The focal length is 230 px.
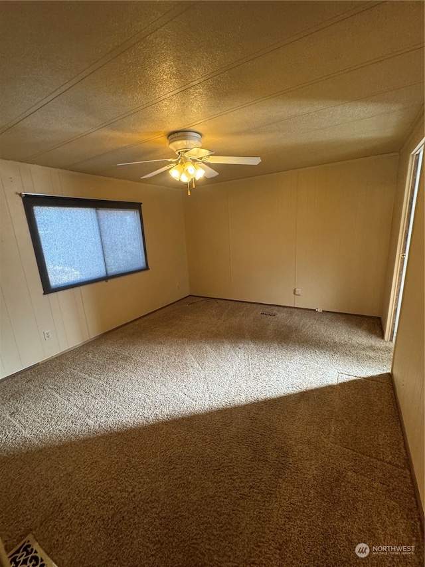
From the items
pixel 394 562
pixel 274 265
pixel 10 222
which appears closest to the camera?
pixel 394 562

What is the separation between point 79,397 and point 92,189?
102 inches

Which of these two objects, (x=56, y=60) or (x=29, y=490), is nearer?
(x=56, y=60)

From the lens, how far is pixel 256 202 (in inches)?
157

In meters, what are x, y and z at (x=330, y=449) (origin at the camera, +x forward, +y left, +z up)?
(1.53, -0.78, -1.09)

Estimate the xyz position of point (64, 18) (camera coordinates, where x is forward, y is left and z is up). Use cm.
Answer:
(87, 55, 99)

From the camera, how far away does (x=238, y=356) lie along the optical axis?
269 cm

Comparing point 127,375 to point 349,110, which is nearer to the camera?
point 349,110

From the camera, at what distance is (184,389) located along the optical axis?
2.19 meters

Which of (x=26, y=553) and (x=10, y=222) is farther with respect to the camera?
(x=10, y=222)

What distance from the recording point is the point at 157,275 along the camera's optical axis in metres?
4.31

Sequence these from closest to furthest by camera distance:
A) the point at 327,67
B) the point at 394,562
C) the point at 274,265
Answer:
the point at 394,562 → the point at 327,67 → the point at 274,265

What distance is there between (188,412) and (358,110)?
2.71m

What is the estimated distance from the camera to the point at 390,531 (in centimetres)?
110

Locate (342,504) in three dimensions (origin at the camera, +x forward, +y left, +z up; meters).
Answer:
(1.22, -0.69, -1.17)

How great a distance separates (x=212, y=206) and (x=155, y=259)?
1463 mm

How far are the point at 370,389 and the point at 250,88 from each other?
2494mm

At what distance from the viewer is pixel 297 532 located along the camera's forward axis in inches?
44.2

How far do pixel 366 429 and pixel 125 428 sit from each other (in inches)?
70.2

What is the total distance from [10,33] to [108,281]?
2824 mm

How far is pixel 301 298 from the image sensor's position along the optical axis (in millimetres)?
3975

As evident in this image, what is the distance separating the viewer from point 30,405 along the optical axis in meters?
2.10

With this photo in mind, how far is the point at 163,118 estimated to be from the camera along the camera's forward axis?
1.71 meters
